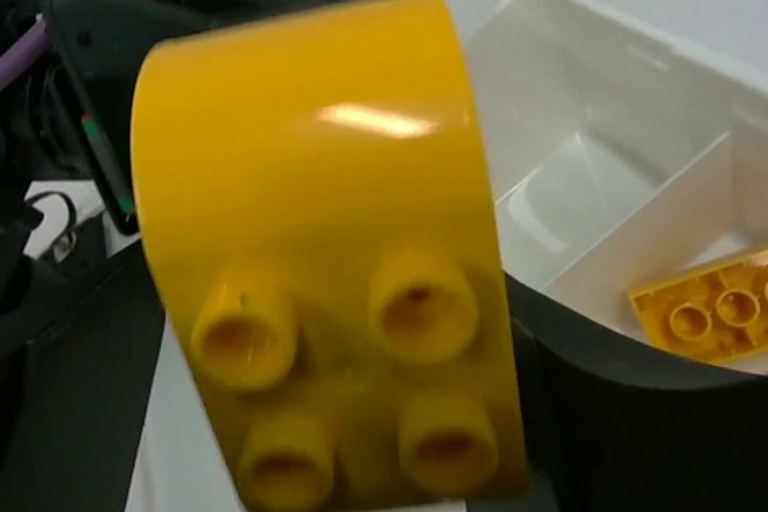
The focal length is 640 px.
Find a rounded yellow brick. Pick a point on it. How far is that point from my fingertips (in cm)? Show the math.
Where the fingertips would meet: pixel (297, 247), depth ≈ 14.9 cm
Rounded yellow brick: pixel (448, 439), depth ≈ 7.8 cm
Forward = object depth - fingertip depth = 7.8 - 14.9 = -7.1 cm
Right of the fingertips ≈ 2.1 cm
Down from the fingertips ≈ 1.5 cm
Total distance = √(forward² + right² + down²) = √((-7.1)² + 2.1² + 1.5²) = 7.6 cm
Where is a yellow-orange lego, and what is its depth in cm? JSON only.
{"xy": [310, 184], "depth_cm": 7.5}
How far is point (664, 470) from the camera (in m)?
0.054
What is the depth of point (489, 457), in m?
0.078
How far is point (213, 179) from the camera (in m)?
0.077
